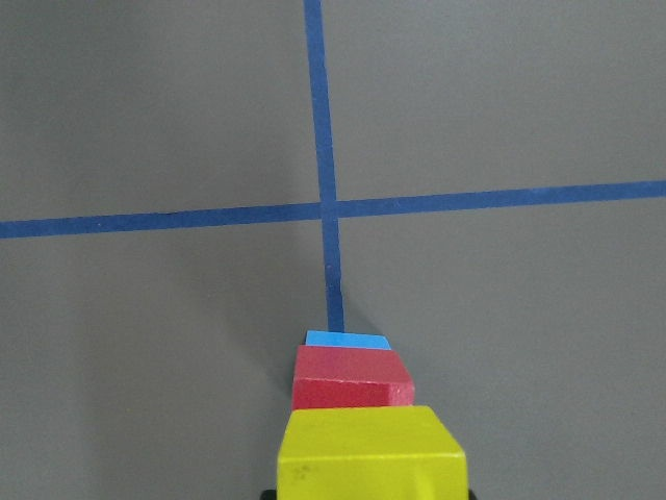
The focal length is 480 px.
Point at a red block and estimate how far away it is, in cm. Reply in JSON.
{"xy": [334, 377], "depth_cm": 19.9}
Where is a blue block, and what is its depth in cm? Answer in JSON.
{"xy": [325, 339], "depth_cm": 27.7}
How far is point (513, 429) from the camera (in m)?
0.300
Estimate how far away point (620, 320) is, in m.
0.295
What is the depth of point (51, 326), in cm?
29.2
